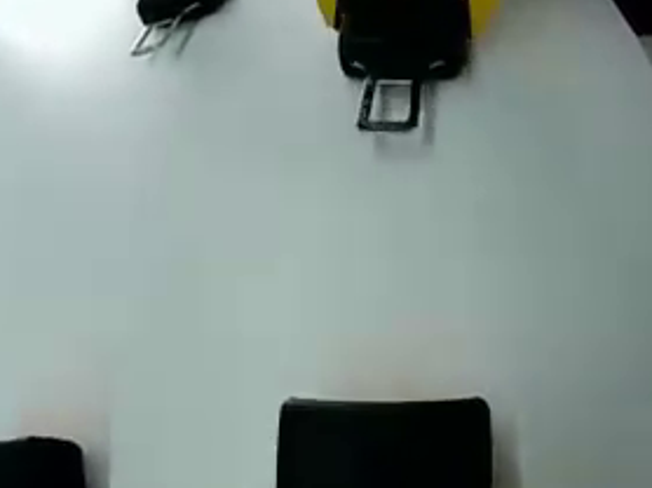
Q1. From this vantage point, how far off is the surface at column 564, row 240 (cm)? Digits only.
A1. 14.9

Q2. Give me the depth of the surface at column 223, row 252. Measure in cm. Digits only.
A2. 17.4

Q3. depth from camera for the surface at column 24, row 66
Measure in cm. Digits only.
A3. 31.1

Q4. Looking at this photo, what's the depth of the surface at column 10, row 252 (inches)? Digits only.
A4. 8.2

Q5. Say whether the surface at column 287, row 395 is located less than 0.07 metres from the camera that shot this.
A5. No.

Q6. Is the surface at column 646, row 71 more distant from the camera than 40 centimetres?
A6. No.

